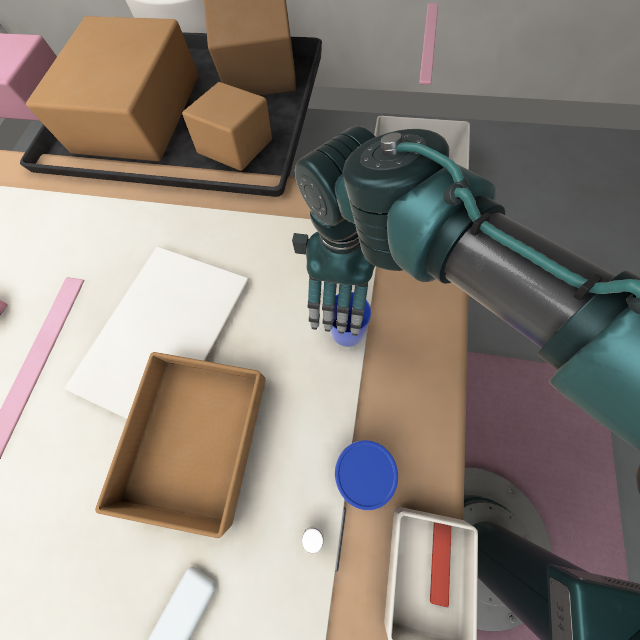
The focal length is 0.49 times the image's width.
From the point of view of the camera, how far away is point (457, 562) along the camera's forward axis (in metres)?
0.559

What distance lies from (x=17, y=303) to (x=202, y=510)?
26.68 inches

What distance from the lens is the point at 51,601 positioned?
0.573 meters

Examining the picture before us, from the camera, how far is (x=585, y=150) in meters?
1.752

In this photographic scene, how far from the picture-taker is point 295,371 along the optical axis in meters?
0.690

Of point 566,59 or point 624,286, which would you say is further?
point 566,59

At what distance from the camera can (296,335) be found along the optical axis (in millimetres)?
718

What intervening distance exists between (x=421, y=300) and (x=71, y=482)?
0.810 m

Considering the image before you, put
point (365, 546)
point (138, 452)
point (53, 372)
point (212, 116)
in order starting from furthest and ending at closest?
1. point (212, 116)
2. point (53, 372)
3. point (138, 452)
4. point (365, 546)

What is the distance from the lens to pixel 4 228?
0.878 metres

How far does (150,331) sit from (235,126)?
1.759 ft

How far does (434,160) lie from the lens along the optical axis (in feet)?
0.727

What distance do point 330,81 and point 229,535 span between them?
93.15 inches

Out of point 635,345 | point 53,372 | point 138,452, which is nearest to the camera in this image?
point 635,345

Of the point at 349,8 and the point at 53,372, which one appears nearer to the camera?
the point at 53,372

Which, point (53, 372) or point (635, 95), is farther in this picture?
point (635, 95)

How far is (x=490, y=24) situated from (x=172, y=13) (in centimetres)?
150.5

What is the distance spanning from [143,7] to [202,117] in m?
0.749

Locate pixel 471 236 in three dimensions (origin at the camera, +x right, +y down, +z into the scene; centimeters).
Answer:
(9.9, -5.5, 21.3)

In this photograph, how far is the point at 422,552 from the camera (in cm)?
56.7

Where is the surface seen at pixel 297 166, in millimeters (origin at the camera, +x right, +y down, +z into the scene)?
(-22, -150, 318)

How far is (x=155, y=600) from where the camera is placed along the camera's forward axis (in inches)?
22.22

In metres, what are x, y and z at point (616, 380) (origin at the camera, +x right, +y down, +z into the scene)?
(0.143, 0.029, 0.157)
